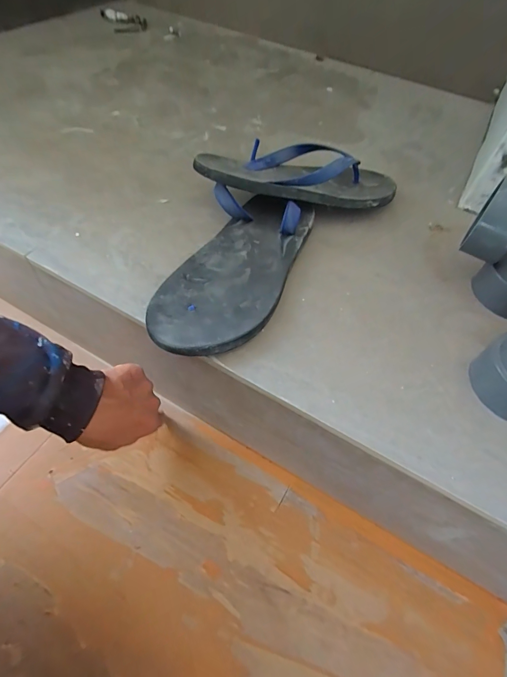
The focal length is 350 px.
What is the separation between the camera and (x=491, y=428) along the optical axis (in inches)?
12.62

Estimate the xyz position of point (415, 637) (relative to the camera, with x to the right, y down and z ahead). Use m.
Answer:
(0.170, 0.314, 0.371)

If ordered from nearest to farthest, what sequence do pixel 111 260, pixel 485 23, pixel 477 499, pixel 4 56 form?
pixel 477 499 → pixel 111 260 → pixel 4 56 → pixel 485 23

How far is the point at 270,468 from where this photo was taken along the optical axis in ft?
1.524

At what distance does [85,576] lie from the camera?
1.263 feet

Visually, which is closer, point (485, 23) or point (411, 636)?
point (411, 636)

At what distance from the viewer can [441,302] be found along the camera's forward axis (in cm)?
40.9

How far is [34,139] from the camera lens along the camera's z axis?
552mm

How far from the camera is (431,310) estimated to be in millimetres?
401

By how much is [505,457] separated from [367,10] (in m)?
1.008

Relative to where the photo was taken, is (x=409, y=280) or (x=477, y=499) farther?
(x=409, y=280)

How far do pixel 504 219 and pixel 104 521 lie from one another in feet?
1.778

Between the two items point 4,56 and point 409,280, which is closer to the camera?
point 409,280

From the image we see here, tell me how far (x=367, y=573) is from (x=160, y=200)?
0.530 metres

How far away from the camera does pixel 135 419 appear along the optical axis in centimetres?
37.7

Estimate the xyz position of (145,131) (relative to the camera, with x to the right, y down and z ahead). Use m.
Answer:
(-0.180, -0.346, 0.592)

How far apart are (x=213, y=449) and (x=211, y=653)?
205 mm

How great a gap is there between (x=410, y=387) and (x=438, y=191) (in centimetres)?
36.9

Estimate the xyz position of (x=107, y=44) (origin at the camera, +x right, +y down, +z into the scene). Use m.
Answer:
(-0.336, -0.674, 0.812)

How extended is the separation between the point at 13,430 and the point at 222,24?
1149 mm

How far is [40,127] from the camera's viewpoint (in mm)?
570

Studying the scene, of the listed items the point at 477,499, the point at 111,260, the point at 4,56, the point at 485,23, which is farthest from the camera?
the point at 485,23

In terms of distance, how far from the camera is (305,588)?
0.392m
